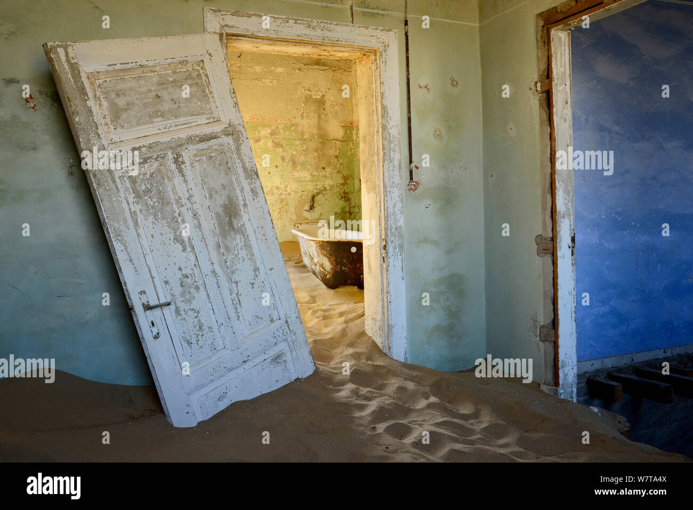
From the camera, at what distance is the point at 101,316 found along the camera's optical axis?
3166 mm

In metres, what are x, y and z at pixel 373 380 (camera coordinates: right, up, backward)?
(0.20, -0.90, -3.55)

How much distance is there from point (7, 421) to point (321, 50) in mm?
3134

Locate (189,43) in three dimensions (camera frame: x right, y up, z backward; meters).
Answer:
(-0.99, 1.32, -3.10)

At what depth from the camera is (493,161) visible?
3.98 metres

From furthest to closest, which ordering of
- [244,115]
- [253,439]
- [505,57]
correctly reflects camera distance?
[244,115] > [505,57] > [253,439]

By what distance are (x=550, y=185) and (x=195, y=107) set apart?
2450 mm

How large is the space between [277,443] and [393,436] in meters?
0.64

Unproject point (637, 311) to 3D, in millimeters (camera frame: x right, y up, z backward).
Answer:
(2647, -514, -4496)

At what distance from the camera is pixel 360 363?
375 centimetres

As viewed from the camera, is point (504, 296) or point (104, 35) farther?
point (504, 296)

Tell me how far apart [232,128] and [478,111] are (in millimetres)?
2042

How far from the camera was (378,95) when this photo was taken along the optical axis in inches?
148

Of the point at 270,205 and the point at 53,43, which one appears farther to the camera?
the point at 270,205

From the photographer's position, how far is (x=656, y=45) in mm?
4484

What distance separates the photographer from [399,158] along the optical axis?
3.79 metres

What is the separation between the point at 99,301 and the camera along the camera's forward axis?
3.16 m

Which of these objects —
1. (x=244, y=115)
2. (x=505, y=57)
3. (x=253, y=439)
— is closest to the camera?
(x=253, y=439)

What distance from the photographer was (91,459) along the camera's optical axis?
243cm

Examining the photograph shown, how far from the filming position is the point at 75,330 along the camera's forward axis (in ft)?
10.2

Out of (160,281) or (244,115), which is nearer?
(160,281)

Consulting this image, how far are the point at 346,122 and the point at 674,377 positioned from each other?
6950 millimetres

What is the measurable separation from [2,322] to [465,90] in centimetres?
363
